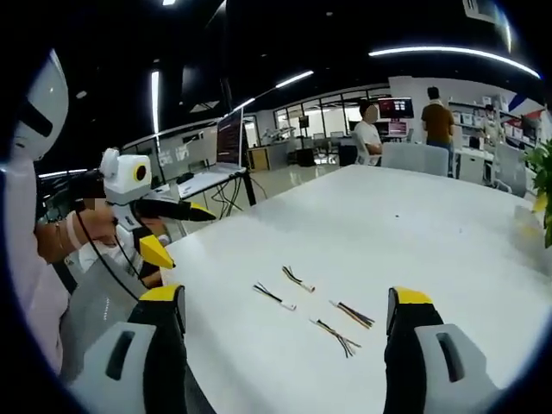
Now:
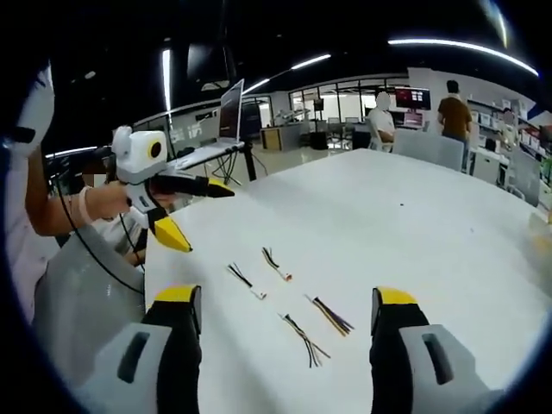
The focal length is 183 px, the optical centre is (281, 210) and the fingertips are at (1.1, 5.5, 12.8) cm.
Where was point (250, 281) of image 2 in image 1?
[279, 297]
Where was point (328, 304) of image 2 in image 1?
[350, 306]
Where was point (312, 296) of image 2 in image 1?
[336, 301]
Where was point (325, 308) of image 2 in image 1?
[349, 309]
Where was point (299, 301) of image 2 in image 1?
[326, 307]
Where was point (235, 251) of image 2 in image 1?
[257, 271]
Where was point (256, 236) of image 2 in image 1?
[272, 256]
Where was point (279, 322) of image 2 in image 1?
[312, 326]
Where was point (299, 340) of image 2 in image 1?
[332, 337]
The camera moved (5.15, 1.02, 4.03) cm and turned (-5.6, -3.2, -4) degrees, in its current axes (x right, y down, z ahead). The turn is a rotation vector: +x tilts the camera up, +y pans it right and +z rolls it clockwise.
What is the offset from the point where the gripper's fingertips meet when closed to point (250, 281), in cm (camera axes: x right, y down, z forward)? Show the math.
In image 1: (279, 297)
Lens distortion: small
Without the rotation = (279, 297) rotated by (5.6, 3.2, 4) degrees = (284, 276)
Disparity in x = 284 - 250 = 34 px
Pixels from centre = 284 - 281 = 3 px
Depth = (focal length * move right - pixels from centre * move ahead) / disparity = (183 * 5.15 - 3 * 4.03) / 34 = (942.45 - 12.09) / 34 = 930.36 / 34 = 27.4 cm
Right of the camera ≈ -4.9 cm
Down from the camera ≈ 11.3 cm
From the fingertips = (right, down, depth) - fingertips = (-4.9, 11.3, 27.4) - (1.1, 5.5, 12.8) = (-6.0, 5.8, 14.6) cm
Would the fingertips close on that exact spot? no
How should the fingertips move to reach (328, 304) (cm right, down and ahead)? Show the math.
In image 1: (350, 306)
Lens distortion: too large to triangulate
Estimated depth ≈ 21.4 cm
Right of the camera ≈ 6.2 cm
Down from the camera ≈ 12.5 cm
From the fingertips = (right, down, depth) - fingertips = (6.2, 12.5, 21.4) - (1.1, 5.5, 12.8) = (5.1, 7.0, 8.6) cm
Would the fingertips close on that exact spot? no
